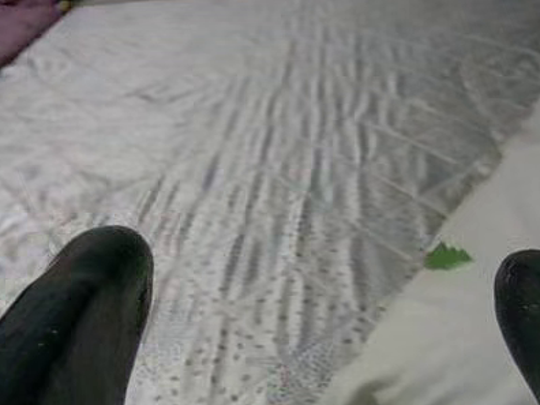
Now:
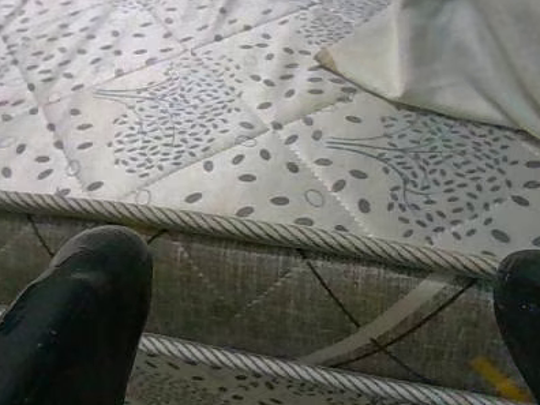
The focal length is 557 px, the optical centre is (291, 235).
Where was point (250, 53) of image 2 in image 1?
out of view
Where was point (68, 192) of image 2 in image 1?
out of view
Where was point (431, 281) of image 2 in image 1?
out of view
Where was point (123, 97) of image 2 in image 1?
out of view
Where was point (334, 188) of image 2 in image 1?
out of view
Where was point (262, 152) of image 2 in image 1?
out of view
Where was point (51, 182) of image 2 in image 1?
out of view
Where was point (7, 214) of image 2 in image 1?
out of view
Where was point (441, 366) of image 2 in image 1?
out of view
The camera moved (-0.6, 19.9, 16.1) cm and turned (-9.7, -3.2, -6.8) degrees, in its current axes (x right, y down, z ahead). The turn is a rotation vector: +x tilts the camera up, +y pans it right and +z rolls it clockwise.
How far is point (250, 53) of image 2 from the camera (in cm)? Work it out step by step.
Match in image 1: out of view, so can't triangulate
Depth ≈ 35.6 cm
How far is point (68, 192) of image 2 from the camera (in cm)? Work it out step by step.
Match in image 1: out of view, so can't triangulate
Depth ≈ 28.4 cm
